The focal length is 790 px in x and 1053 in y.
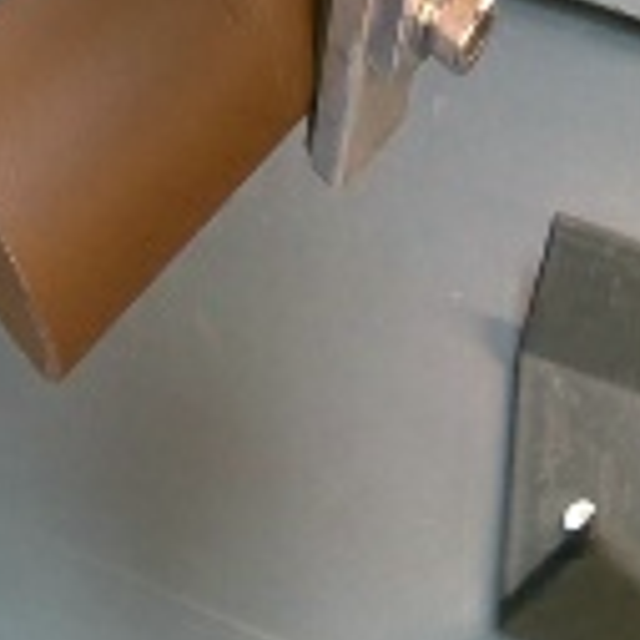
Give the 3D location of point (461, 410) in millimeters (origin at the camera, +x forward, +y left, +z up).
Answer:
(305, -51, -24)

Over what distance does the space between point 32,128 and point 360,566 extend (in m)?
0.20

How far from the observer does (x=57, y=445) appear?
0.902 feet

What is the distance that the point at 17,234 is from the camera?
4.05 inches

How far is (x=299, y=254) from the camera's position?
319mm

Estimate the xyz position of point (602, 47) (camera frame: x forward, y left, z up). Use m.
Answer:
(0.385, -0.132, 0.097)

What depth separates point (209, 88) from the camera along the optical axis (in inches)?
4.67

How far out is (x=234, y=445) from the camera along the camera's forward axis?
0.937 feet

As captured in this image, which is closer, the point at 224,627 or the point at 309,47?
the point at 309,47

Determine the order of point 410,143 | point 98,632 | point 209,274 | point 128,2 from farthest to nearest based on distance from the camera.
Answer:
point 410,143
point 209,274
point 98,632
point 128,2

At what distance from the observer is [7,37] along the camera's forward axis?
0.11 metres

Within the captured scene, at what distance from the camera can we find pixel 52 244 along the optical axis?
10.6 cm

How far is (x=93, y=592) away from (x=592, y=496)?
0.17 m

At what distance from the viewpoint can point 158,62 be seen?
4.47 inches

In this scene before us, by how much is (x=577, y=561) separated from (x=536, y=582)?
25 mm

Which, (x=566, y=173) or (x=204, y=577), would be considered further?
(x=566, y=173)

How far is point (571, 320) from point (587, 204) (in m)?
0.06

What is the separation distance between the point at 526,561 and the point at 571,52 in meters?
0.19

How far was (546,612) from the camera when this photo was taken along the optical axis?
0.25 meters

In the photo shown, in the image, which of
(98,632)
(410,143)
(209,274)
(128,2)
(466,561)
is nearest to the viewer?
(128,2)

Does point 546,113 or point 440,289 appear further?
point 546,113

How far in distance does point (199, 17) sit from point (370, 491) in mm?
192

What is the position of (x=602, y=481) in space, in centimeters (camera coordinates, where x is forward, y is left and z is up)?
(29.5, -9.6, -4.1)
